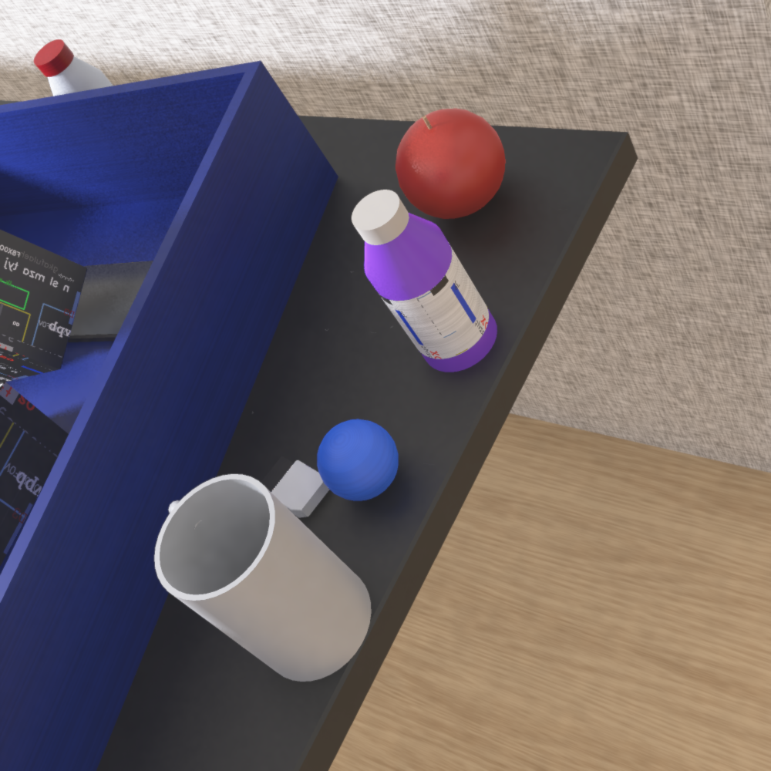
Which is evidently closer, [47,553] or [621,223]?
[47,553]

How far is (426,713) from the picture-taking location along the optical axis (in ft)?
5.22

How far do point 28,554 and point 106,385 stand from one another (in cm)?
11.0

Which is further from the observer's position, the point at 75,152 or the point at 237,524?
the point at 75,152

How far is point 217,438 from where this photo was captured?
760 mm

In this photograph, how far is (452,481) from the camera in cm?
68.1

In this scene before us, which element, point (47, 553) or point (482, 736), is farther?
point (482, 736)

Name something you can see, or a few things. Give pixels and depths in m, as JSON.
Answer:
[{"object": "bottle", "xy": [423, 284], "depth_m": 0.657}, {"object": "plug", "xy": [295, 486], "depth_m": 0.708}]

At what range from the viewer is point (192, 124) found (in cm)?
86.7

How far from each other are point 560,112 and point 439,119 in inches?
15.97

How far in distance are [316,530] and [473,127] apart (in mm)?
284

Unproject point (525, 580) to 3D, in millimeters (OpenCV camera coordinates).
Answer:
(203, 282, 1643)

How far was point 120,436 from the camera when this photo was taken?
2.238 feet

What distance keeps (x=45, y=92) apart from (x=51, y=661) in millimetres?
1191

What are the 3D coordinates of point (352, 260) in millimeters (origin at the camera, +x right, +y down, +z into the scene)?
(-24, -91, 822)

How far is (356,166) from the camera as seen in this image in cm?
88.2

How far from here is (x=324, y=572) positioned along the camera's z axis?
0.60m

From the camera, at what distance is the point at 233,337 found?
775 millimetres
